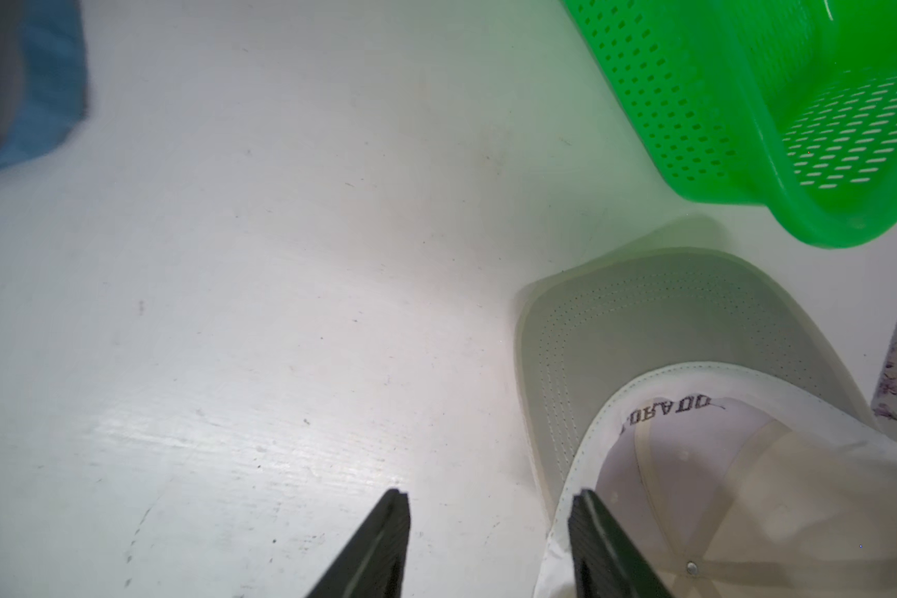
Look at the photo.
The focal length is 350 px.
fingertips → the green basket at (804, 107): 13.9 inches
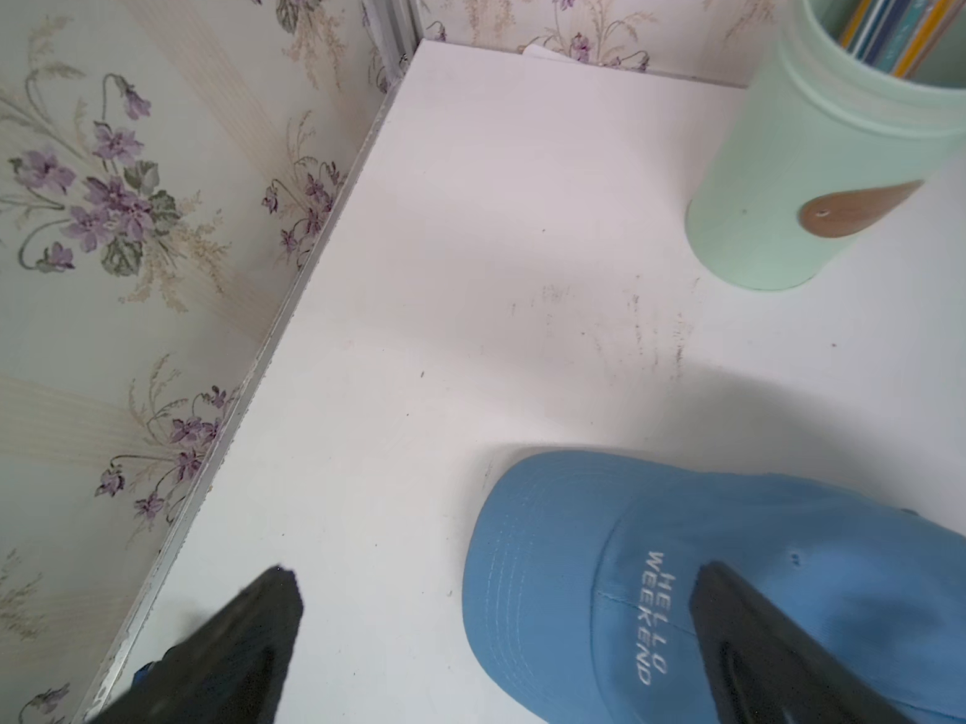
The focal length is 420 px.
fingertips → the blue baseball cap at (597, 534): 5.7 inches
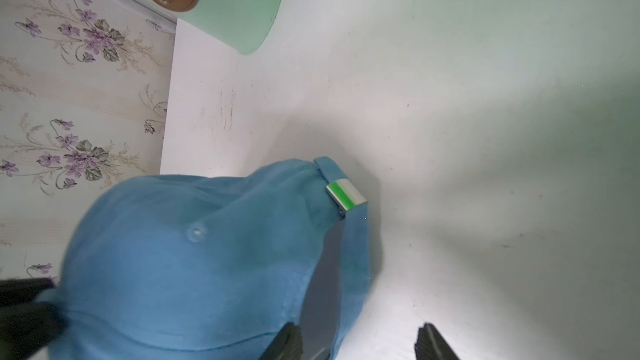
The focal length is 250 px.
fingertips → the blue cap at (191, 259): 2.8 inches
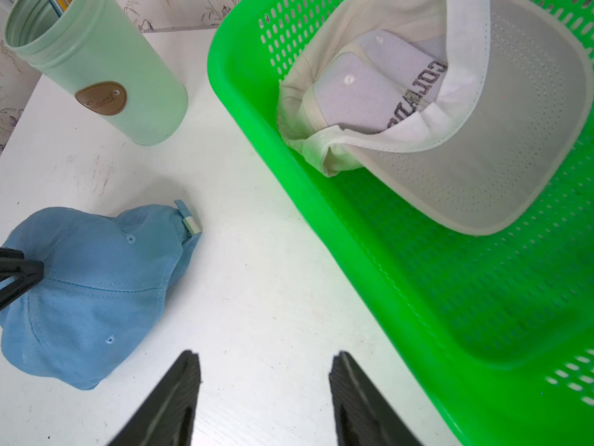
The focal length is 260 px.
fingertips → the mint pencil cup at (90, 49): 11.6 inches
